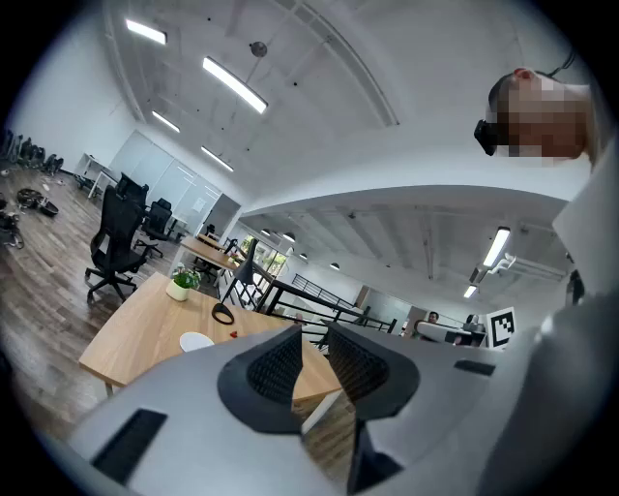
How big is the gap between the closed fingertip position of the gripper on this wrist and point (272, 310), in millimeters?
1806

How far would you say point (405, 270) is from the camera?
532.9 centimetres

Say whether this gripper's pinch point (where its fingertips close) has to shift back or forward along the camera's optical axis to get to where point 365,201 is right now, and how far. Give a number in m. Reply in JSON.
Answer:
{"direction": "forward", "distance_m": 1.289}

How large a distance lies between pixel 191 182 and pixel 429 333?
6.149 metres

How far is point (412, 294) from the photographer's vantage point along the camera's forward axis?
197.11 inches

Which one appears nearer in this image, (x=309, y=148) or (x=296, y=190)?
(x=296, y=190)

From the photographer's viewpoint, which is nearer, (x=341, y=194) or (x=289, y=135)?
(x=341, y=194)

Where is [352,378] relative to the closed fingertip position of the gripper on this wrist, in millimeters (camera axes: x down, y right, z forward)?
(29, 19, -37)

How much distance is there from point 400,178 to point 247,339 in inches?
54.95

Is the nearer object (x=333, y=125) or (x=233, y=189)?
(x=333, y=125)

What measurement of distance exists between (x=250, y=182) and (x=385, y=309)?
7704 mm

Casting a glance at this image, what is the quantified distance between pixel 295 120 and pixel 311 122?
37.9cm

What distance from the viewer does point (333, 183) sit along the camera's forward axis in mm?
1741

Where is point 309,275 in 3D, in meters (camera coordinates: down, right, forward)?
(1.395, -0.095, 7.636)

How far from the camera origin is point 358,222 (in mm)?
4126

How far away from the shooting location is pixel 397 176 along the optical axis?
1068 millimetres

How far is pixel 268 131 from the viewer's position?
285.5 cm

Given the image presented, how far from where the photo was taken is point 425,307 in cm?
457.2

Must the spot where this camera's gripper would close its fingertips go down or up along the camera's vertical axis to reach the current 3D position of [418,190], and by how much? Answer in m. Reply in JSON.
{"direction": "up", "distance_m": 0.495}

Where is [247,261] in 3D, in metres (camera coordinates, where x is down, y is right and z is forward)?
(0.072, -0.388, 0.848)

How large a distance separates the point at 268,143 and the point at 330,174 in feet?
8.425

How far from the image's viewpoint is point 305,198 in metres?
2.048

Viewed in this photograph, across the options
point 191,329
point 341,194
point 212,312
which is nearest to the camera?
point 191,329

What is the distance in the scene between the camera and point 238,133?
3264 mm

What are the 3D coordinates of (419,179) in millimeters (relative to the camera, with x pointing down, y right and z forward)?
(-529, 824, 902)

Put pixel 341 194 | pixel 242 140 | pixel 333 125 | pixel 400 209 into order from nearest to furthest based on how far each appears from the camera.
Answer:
1. pixel 341 194
2. pixel 333 125
3. pixel 400 209
4. pixel 242 140

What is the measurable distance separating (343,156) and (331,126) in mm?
784
